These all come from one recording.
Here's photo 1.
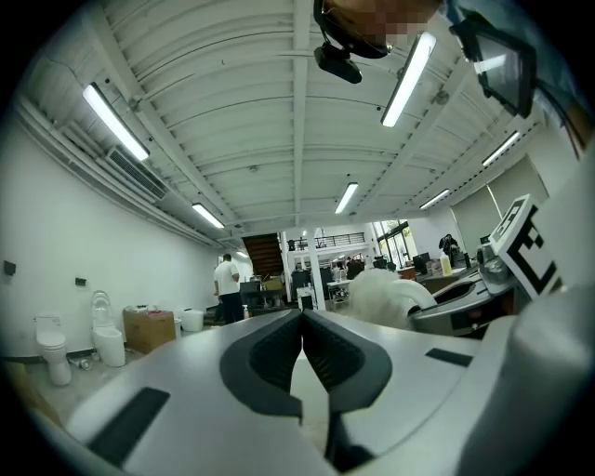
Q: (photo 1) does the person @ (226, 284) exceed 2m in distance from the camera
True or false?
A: True.
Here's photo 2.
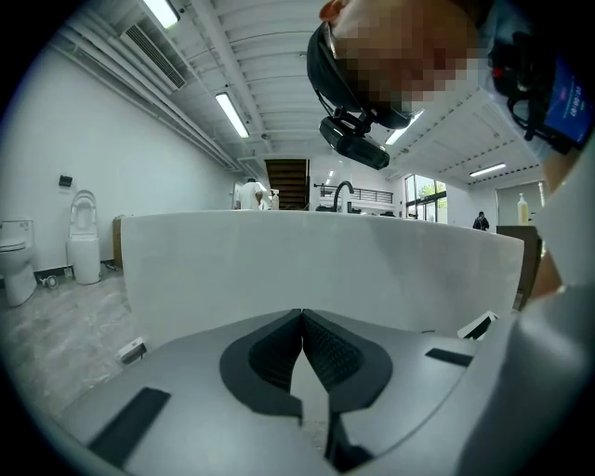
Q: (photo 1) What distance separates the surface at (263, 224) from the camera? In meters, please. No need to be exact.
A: Roughly 4.5m.
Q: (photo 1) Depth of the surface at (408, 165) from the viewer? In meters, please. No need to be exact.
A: 2.4m from the camera.
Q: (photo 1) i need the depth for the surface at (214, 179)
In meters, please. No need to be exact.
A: Depth: 2.3m.
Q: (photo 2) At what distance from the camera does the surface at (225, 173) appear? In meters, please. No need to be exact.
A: It's 4.0m away.
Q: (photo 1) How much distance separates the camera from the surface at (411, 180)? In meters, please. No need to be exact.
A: 2.9m from the camera.
